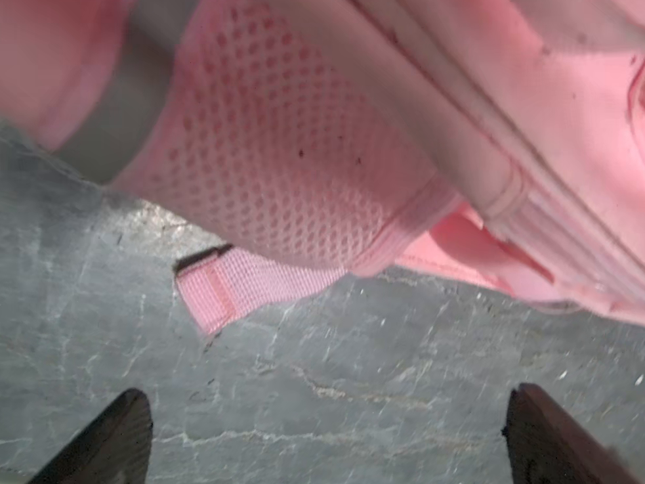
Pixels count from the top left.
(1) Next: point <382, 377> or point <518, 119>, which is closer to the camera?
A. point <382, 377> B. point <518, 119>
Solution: B.
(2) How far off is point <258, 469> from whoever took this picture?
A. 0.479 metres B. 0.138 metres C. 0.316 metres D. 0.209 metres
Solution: D.
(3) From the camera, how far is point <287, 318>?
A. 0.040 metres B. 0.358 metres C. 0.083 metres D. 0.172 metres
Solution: D.
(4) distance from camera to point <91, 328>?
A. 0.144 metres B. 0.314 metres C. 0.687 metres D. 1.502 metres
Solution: A.
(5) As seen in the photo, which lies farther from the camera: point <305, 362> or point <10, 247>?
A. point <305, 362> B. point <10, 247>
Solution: A.
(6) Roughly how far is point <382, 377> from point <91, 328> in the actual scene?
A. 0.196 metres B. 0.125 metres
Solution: B.
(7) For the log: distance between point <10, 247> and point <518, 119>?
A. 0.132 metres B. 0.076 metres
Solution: A.
